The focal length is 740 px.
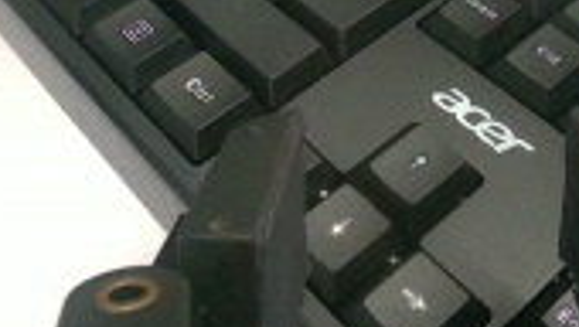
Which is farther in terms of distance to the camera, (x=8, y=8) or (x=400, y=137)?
(x=8, y=8)

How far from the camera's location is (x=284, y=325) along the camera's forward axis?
0.279ft

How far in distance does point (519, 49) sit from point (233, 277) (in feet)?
0.320

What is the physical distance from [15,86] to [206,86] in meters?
0.059

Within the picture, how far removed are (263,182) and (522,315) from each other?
0.063 meters

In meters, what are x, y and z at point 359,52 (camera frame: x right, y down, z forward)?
(0.015, -0.024, 0.158)

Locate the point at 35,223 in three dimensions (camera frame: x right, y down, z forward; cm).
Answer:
(-5.3, 1.2, 16.3)

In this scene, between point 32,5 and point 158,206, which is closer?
point 158,206

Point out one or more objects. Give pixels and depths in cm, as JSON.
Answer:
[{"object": "arrow keys", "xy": [417, 301], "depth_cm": 12.2}]

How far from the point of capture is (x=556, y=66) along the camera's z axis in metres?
0.144

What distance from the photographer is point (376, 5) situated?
16.0 cm

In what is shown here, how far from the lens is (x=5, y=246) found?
0.160 m

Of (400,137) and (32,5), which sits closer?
(400,137)

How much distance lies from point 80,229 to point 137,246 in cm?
1.4

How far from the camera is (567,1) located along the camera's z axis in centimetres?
15.8

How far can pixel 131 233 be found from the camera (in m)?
0.159

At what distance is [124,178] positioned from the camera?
0.166 m

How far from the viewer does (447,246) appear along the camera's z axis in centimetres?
13.0
